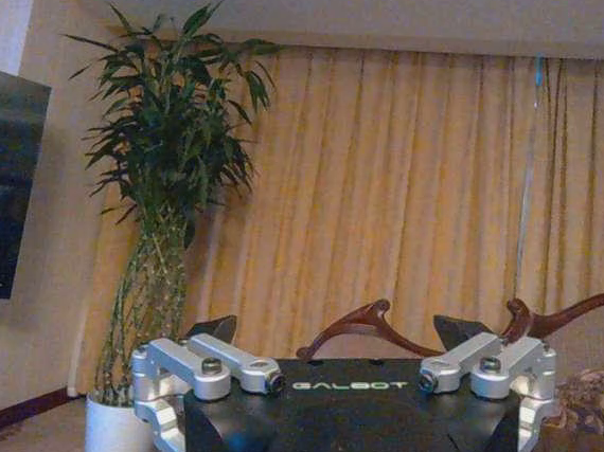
* **the surface at <37, 391> distance from lens (metres):** 2.32
* **depth at the curtain seen at <420, 201> (metres):** 2.33
* **range to the white pot seen at <118, 437> (metres):** 1.69
* **farther from camera (the surface at <549, 23> vs the surface at <81, 222>):** surface at <81, 222>
